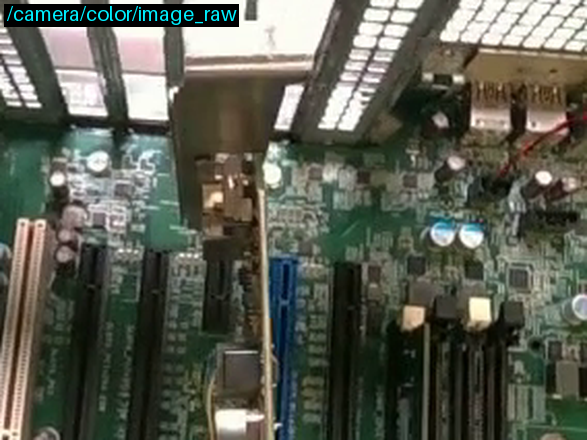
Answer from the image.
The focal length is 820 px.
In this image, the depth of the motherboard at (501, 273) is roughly 27.9 centimeters.
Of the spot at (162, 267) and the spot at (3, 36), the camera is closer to the spot at (3, 36).
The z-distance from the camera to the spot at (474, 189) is 28.3 centimeters.
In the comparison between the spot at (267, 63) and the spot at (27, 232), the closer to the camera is the spot at (267, 63).
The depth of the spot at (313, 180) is 27.9 centimeters.
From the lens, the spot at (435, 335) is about 25.6 centimeters away.
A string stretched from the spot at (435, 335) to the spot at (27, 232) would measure 13.0 centimeters.
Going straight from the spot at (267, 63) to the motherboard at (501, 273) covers 14.6 centimeters.
